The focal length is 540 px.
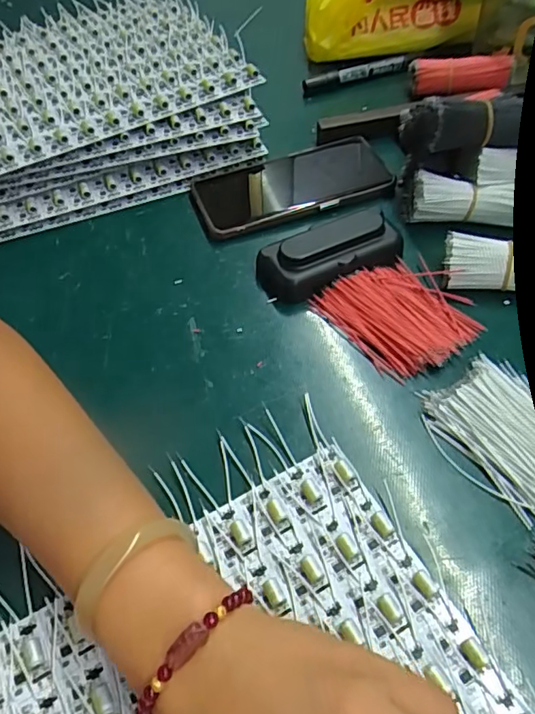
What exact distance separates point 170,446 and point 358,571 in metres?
0.128

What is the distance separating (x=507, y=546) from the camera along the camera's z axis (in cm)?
28.2

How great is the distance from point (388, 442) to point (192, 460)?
118 mm

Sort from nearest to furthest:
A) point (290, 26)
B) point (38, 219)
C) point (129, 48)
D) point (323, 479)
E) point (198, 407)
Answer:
point (323, 479)
point (198, 407)
point (38, 219)
point (129, 48)
point (290, 26)

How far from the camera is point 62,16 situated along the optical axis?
579mm

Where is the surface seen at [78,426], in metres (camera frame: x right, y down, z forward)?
(-0.094, 0.035, 0.268)

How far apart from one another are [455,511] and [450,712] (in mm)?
115

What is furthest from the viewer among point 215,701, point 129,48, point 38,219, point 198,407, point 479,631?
point 129,48

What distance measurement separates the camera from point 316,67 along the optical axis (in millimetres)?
576

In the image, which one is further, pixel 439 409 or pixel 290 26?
pixel 290 26

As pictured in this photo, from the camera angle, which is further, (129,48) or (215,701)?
(129,48)

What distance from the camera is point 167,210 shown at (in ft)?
1.524

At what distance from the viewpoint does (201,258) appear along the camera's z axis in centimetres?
42.0

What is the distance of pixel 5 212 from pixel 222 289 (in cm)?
19.9

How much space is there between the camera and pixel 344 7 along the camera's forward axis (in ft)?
1.759

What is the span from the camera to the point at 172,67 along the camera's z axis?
0.500m

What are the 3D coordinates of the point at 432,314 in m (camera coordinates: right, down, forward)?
(0.114, -0.029, 0.370)

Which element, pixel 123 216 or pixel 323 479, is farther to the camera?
pixel 123 216

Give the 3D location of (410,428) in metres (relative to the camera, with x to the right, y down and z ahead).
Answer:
(0.087, 0.044, 0.325)

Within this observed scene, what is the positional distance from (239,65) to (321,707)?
19.69 inches

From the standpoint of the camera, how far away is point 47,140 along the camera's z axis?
443mm

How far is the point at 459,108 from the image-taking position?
0.377 metres

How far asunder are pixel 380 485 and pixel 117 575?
0.152m
